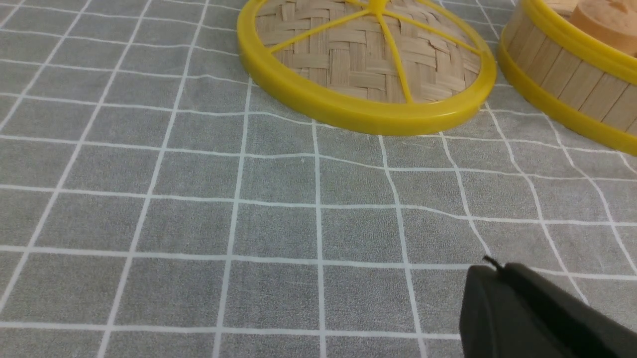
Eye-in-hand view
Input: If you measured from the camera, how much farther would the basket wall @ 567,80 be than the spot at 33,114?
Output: 7.1 cm
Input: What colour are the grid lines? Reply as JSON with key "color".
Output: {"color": "white"}
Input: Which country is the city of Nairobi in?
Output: Nairobi is in Kenya.
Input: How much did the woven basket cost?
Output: I can't tell the basket's price from a photo.
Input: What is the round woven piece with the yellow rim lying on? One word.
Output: Cloth
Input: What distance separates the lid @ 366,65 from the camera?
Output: 33.4 cm
